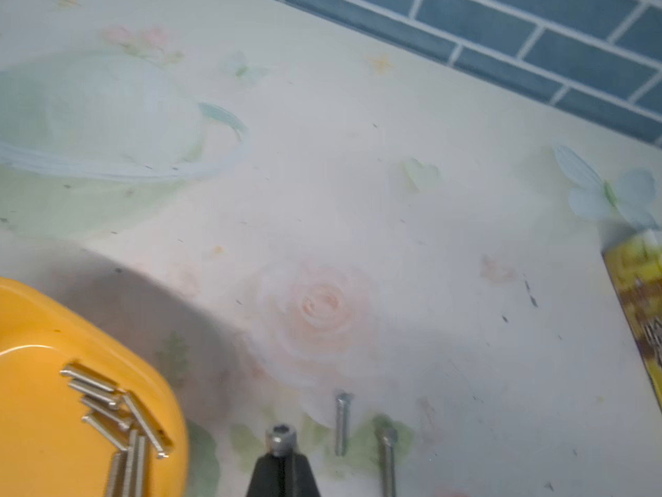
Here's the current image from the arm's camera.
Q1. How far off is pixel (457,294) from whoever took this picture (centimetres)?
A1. 30.2 cm from the camera.

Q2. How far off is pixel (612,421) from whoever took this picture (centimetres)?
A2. 28.8 cm from the camera.

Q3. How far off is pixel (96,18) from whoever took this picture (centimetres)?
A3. 34.2 cm from the camera.

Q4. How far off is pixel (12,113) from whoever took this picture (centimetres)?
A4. 26.8 cm from the camera.

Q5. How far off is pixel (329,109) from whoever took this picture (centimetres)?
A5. 36.3 cm from the camera.

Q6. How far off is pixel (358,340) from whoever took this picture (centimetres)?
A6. 26.1 cm from the camera.

